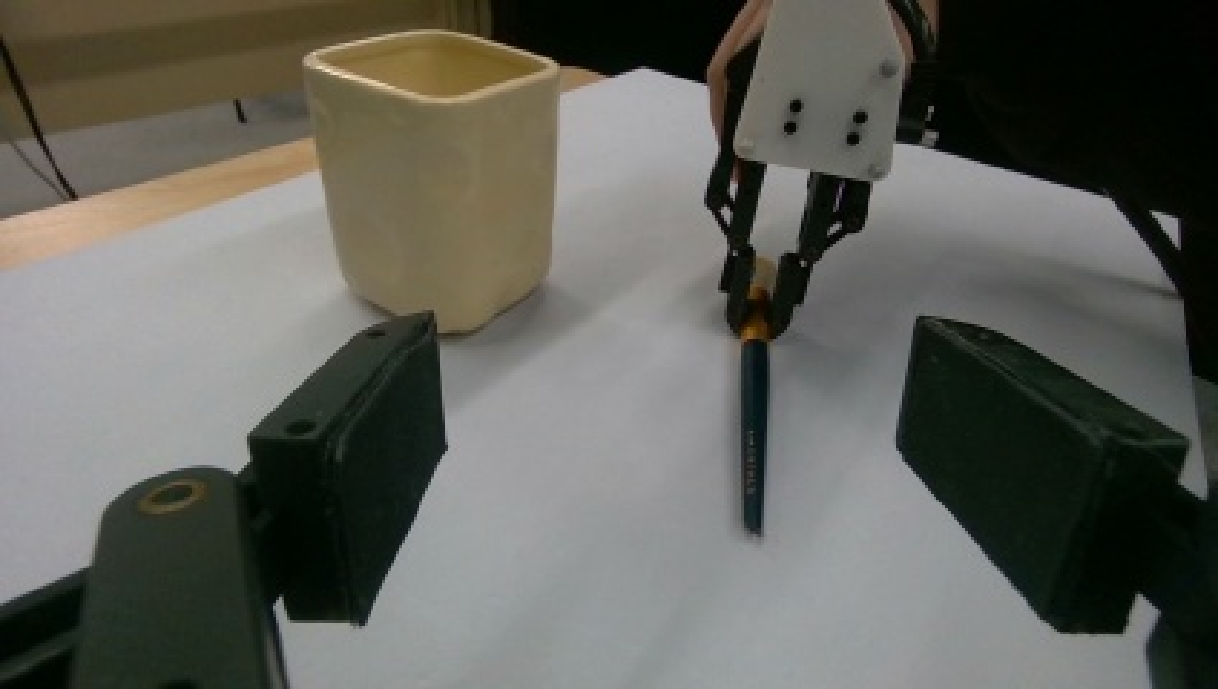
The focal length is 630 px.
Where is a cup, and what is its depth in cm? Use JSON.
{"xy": [432, 101], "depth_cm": 21.8}
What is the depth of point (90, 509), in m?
0.205
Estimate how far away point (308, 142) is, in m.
0.497
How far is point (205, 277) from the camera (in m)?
0.312
